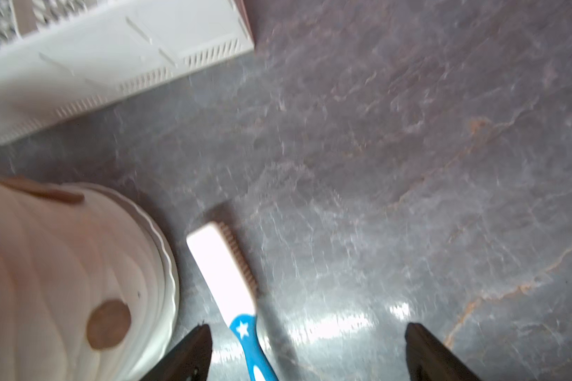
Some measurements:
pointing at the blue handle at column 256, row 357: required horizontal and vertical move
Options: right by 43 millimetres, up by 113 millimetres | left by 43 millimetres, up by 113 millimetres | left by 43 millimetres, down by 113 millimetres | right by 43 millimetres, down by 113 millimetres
left by 43 millimetres, down by 113 millimetres

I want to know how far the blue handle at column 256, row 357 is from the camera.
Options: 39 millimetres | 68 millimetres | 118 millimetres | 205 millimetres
205 millimetres

